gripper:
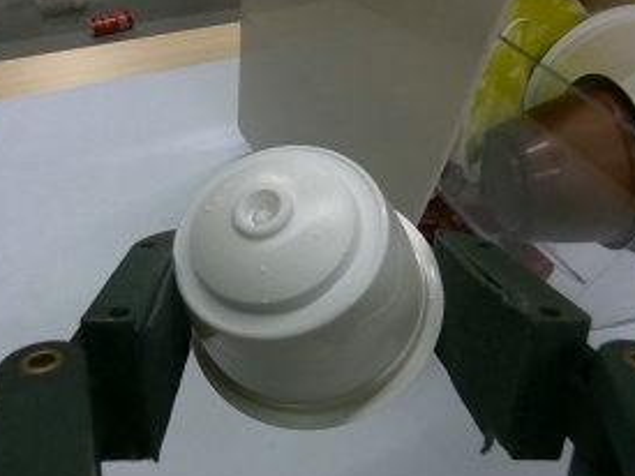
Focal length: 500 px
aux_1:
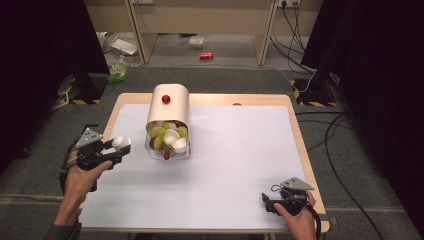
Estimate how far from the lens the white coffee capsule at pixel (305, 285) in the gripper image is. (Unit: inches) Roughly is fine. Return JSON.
{"estimate_in": 3}
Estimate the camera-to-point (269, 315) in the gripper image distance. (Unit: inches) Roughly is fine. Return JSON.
{"estimate_in": 3}
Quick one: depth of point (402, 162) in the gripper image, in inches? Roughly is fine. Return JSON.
{"estimate_in": 7}
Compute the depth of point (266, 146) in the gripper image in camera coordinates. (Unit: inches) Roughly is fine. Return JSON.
{"estimate_in": 11}
